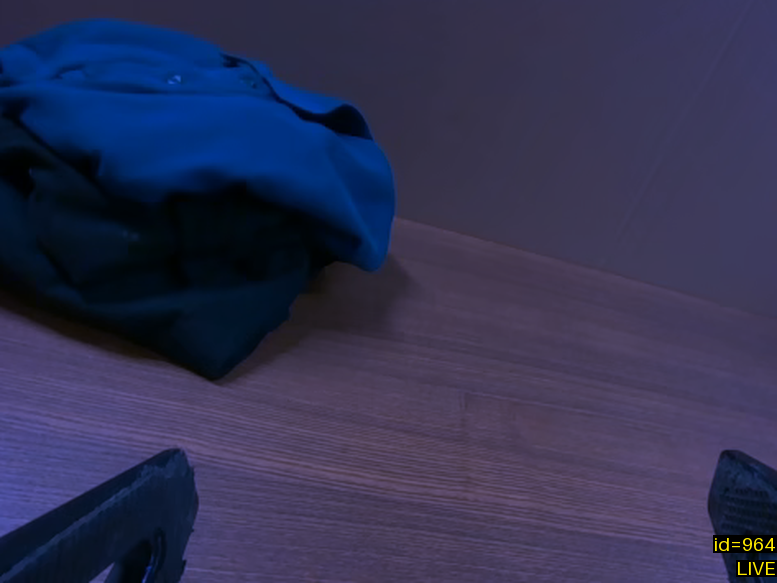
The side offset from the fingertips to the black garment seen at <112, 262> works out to 20 cm to the left.
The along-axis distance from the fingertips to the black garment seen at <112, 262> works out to 21 cm.
